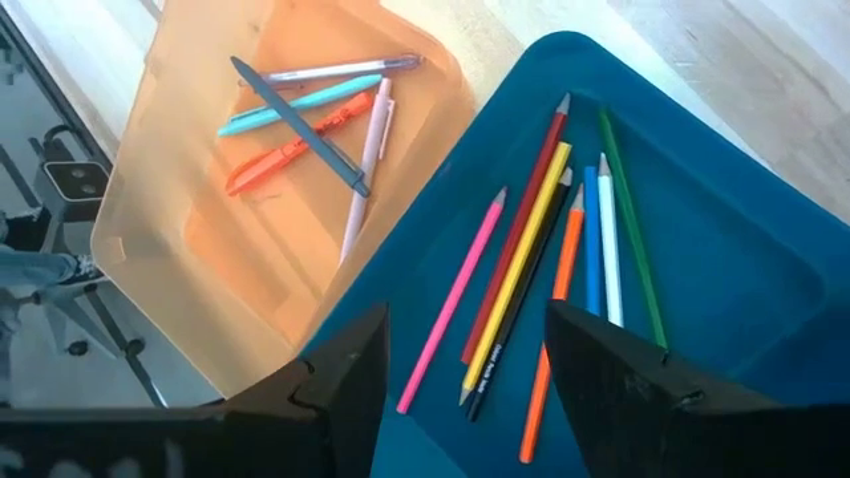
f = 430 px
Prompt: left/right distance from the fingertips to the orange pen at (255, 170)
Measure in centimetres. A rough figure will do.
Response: Roughly 14 centimetres left for the orange pen at (255, 170).

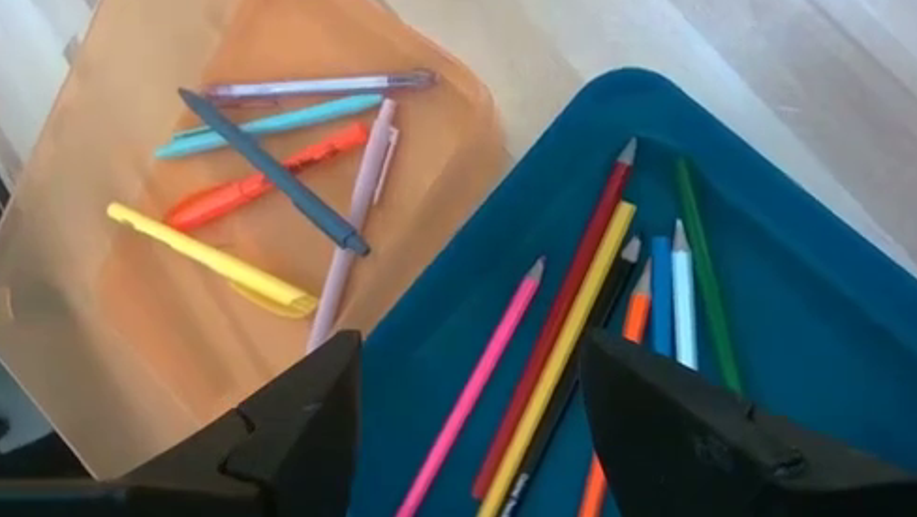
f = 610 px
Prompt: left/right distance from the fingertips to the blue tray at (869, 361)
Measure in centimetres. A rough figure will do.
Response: Roughly 16 centimetres right for the blue tray at (869, 361).

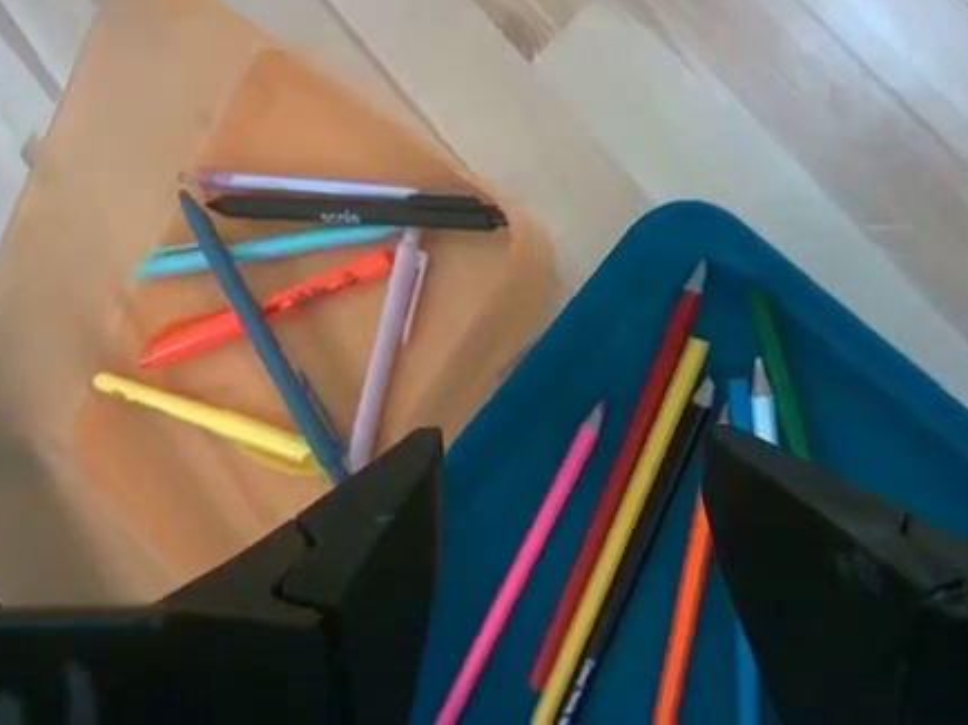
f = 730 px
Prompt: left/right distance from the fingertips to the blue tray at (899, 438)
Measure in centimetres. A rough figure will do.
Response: Roughly 12 centimetres right for the blue tray at (899, 438).

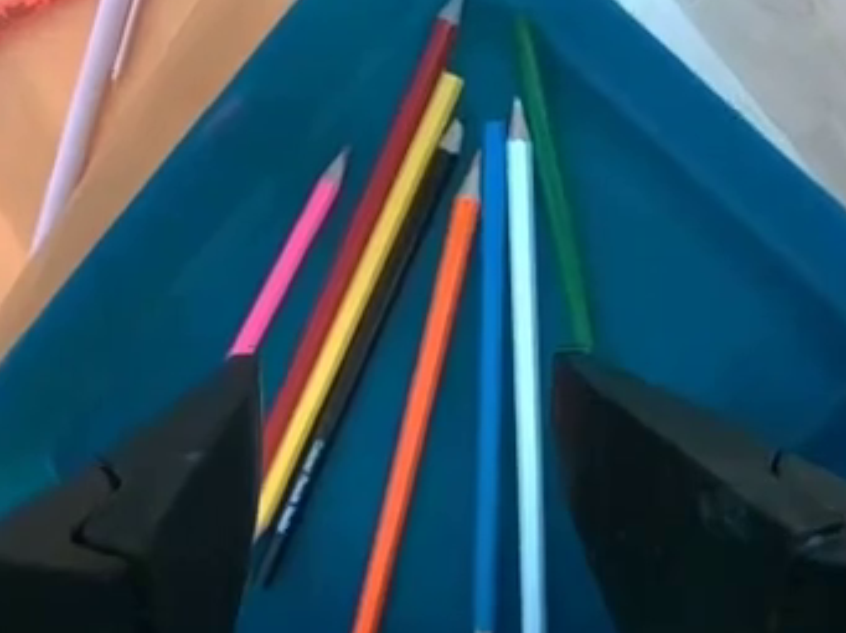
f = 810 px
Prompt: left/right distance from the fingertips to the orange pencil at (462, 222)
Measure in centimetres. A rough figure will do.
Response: Roughly 3 centimetres right for the orange pencil at (462, 222).

